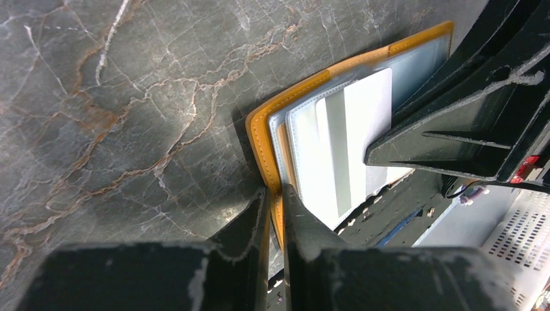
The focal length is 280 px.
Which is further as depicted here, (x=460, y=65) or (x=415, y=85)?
(x=415, y=85)

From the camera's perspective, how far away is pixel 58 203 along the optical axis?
0.312ft

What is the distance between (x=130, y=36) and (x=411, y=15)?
16.7 centimetres

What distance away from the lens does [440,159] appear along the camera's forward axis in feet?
0.591

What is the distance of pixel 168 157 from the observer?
0.113 m

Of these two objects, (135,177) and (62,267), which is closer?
(62,267)

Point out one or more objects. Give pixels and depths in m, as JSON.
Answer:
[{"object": "table", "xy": [130, 97], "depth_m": 0.098}, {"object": "card holder", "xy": [258, 133], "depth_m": 0.129}]

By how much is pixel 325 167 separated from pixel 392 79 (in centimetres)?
6.7

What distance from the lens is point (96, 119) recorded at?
0.094 meters

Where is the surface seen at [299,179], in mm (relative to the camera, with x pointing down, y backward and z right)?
(12, -148, 10)

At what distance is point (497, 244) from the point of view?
1.872 feet

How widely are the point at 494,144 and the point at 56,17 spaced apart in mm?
208

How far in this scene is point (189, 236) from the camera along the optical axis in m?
0.133

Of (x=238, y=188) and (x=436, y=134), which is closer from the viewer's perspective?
(x=238, y=188)

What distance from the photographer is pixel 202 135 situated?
0.391ft

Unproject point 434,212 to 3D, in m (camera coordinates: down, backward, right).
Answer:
(0.066, -0.325, 0.181)

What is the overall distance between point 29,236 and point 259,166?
90mm

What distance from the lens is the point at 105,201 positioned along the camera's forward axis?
104 millimetres
